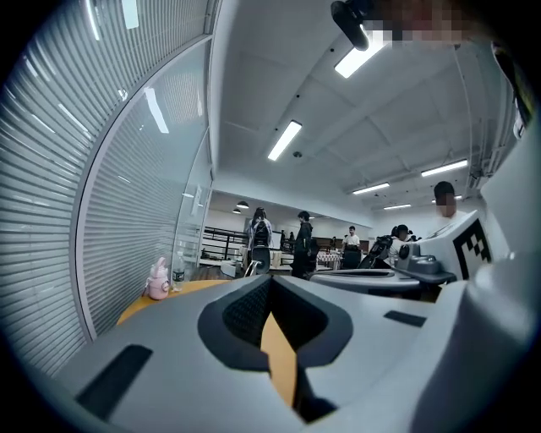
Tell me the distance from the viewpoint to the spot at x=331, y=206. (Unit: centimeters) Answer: Its depth is about 488.7 cm.
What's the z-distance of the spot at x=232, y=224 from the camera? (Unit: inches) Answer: Somewhere near 208.7 in.
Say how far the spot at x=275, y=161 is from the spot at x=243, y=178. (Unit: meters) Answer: Looks like 1.246 m.
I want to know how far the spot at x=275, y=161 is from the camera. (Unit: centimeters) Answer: 401.7 cm or so.
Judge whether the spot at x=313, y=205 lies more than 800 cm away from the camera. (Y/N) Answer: N
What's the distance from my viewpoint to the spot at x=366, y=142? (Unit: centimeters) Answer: Roughly 260.5 cm from the viewpoint.
